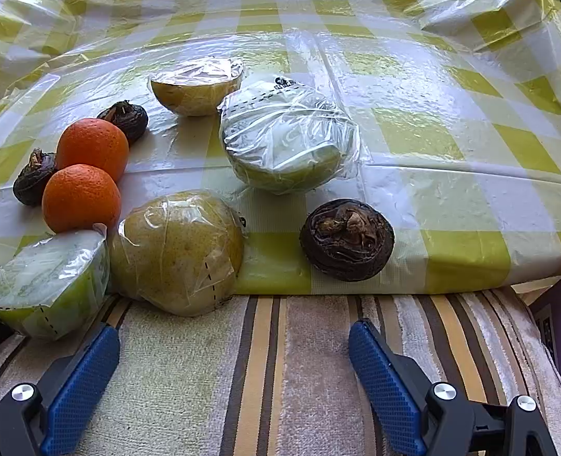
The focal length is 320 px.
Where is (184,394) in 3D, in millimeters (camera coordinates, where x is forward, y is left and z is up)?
(87, 29, -52)

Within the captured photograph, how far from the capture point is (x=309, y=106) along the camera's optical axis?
148mm

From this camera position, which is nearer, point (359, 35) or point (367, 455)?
point (367, 455)

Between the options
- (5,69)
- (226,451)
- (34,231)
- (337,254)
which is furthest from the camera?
(5,69)

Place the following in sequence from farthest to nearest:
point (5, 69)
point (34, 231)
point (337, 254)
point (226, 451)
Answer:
1. point (5, 69)
2. point (34, 231)
3. point (337, 254)
4. point (226, 451)

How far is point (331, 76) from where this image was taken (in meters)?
0.247

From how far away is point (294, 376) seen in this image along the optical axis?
98 mm

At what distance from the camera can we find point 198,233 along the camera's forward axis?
4.73 inches

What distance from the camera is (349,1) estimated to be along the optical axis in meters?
0.407

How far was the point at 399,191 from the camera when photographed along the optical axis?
16.7 centimetres

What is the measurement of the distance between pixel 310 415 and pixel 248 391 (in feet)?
0.069

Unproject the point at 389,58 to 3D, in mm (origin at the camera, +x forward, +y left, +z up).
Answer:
(283, -117, 173)

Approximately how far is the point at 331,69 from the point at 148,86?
163 millimetres

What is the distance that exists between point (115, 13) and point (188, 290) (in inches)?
21.90

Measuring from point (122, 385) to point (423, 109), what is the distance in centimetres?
25.8

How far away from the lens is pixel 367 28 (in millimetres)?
348

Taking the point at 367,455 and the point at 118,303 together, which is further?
the point at 118,303

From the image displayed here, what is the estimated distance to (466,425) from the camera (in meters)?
0.056

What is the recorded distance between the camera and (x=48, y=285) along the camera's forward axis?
89mm

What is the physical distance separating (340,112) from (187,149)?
0.097 meters

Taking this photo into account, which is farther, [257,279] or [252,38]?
[252,38]

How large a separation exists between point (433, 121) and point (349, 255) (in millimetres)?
154

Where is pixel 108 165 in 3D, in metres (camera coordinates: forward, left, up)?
(0.152, 0.091, 0.035)
